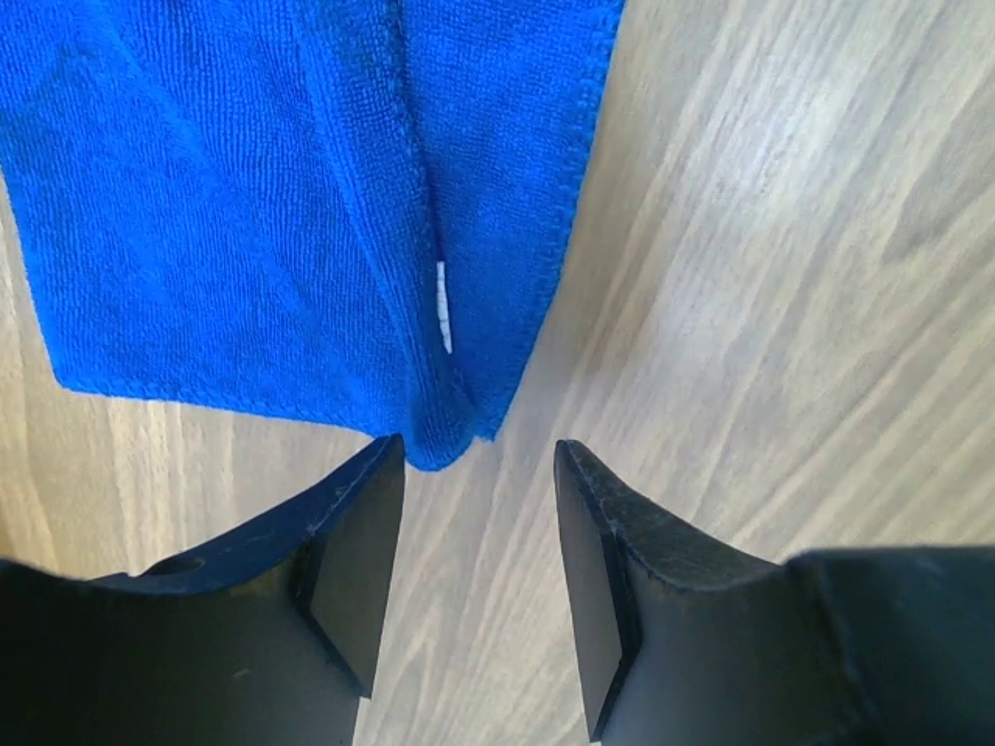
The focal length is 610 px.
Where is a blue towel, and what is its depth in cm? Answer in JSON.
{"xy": [246, 182], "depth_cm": 13.9}
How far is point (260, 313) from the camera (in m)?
0.16
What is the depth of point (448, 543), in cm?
20.7
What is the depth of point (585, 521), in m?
0.10
